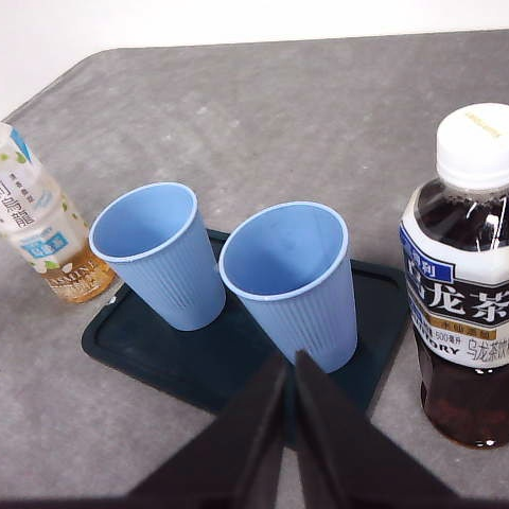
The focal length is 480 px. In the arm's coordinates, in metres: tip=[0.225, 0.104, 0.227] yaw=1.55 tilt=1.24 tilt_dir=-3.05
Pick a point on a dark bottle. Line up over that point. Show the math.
Dark bottle: at (477, 275)
Going straight down, the gripper lands: below the image
Offset right in the image ≈ 0.062 m
Offset up in the image ≈ 0.062 m
Image right, in the arm's axes = (cos(yaw), sin(yaw)) = (cos(1.55), sin(1.55)) = (0.021, 1.000)
Image up, in the arm's axes = (-sin(yaw), cos(yaw)) = (-1.000, 0.021)
Move = offset right × image right + offset up × image up = 0.062 × (0.021, 1.000) + 0.062 × (-1.000, 0.021) = (-0.061, 0.063) m
Goal = tip + move = (0.225, 0.104) + (-0.061, 0.063) = (0.164, 0.167) m
Length of the move = √((-0.061)² + 0.063²) = 0.088 m
Already lined up (within 0.02 m)? 0.088 ≥ 0.02, so no
